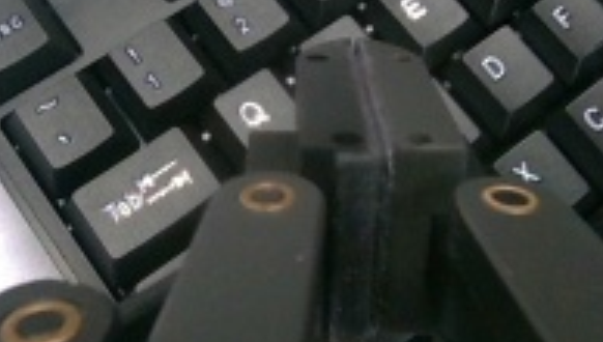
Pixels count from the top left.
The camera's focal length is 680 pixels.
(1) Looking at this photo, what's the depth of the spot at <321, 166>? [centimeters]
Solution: Around 8.2 cm
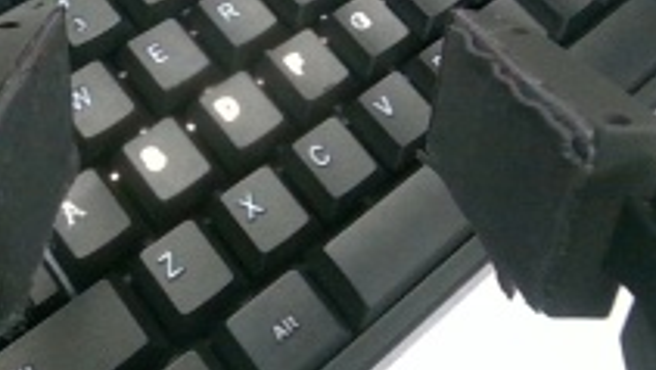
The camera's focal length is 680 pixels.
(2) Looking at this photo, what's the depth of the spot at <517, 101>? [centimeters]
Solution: Around 9.1 cm
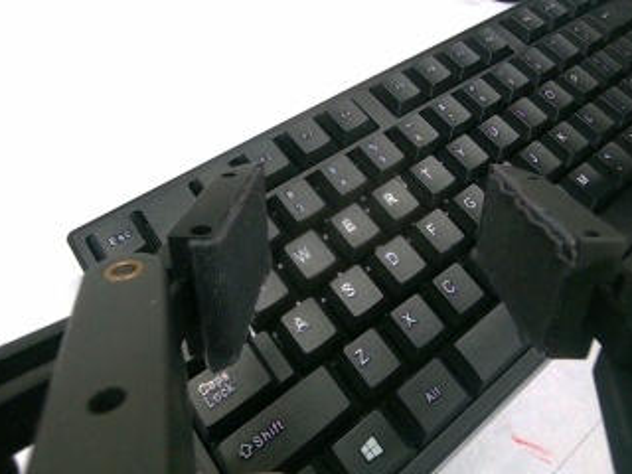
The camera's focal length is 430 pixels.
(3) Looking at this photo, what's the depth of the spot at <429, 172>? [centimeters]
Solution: Around 15.8 cm
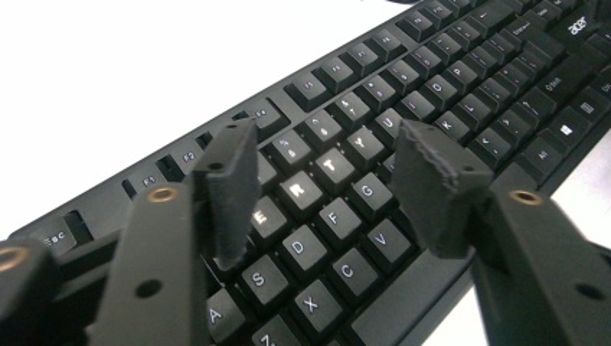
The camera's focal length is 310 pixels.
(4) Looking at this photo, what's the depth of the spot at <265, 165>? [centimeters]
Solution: Around 13.4 cm
